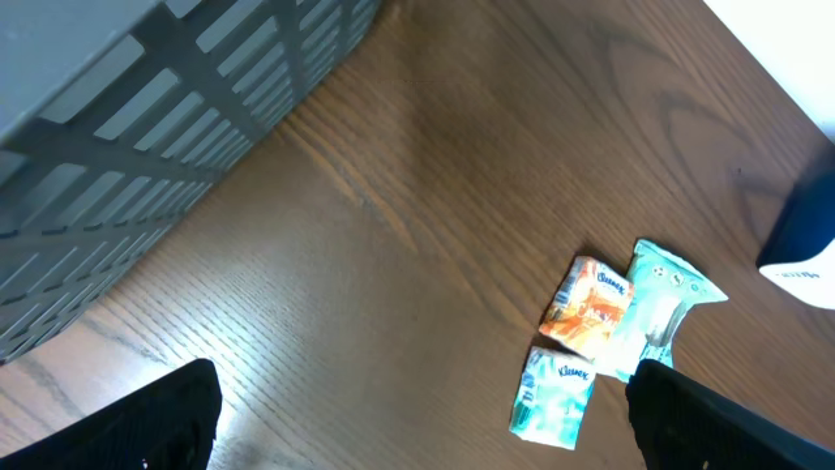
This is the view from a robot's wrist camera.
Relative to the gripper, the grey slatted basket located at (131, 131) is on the left.
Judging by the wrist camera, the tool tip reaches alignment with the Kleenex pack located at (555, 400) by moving down.
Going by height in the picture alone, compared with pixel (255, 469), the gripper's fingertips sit higher.
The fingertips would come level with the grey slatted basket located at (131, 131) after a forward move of 0.056 m.
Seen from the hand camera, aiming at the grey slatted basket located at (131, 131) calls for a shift up.
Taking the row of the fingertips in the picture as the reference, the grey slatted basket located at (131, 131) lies above it.
